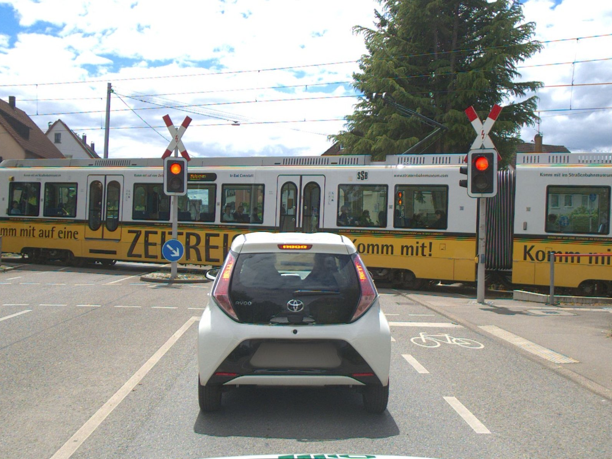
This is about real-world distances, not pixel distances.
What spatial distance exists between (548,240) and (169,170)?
1018cm

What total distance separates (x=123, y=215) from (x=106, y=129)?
20571 millimetres

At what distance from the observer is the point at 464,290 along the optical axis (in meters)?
17.9

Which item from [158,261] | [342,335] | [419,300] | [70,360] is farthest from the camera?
[158,261]

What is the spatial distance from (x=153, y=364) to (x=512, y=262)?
11880 mm

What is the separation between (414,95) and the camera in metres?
28.8

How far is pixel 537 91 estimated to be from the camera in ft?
90.4

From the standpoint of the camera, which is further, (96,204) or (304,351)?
(96,204)

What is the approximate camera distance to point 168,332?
891cm

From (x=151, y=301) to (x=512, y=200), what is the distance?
31.8 feet

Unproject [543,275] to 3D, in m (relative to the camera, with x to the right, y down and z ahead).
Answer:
(6.16, 1.15, 16.12)

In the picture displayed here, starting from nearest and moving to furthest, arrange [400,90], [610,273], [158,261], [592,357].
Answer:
1. [592,357]
2. [610,273]
3. [158,261]
4. [400,90]

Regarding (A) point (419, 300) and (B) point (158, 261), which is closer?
(A) point (419, 300)

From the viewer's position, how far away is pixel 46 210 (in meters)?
22.9

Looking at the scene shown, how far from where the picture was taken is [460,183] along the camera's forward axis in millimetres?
16936

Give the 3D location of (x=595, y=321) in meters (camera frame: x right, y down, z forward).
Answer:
(5.04, 1.52, 10.85)

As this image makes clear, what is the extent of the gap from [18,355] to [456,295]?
38.1 ft

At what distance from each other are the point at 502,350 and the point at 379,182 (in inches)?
394

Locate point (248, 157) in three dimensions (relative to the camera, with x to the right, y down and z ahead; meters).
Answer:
(-1.82, -2.18, 19.56)

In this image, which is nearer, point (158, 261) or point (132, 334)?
point (132, 334)

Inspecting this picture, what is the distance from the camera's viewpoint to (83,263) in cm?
2343

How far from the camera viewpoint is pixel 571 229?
52.1ft

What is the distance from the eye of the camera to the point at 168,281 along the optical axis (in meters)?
16.5
